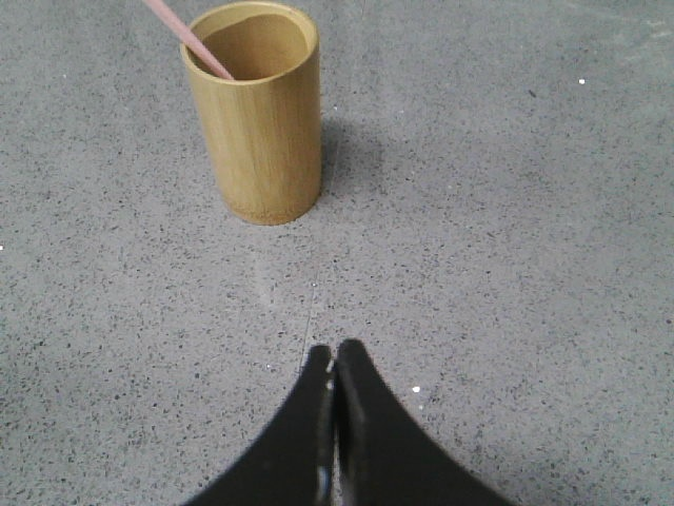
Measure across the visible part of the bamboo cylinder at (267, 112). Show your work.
Actual span ≈ 7.5 cm
Endpoints: (199, 114), (319, 111)
Apparent span = √((319 − 199)² + (114 − 111)²) = 120 px
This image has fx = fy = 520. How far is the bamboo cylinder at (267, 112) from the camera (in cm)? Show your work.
Depth = focal length × actual span / apparent span = 520 × 7.5 / 120 = 32.5 cm
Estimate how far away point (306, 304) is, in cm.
34.8
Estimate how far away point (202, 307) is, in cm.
34.5
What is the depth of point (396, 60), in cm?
50.4
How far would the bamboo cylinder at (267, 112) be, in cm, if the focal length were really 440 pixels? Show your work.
Depth = focal length × actual span / apparent span = 440 × 7.5 / 120 = 27.5 cm
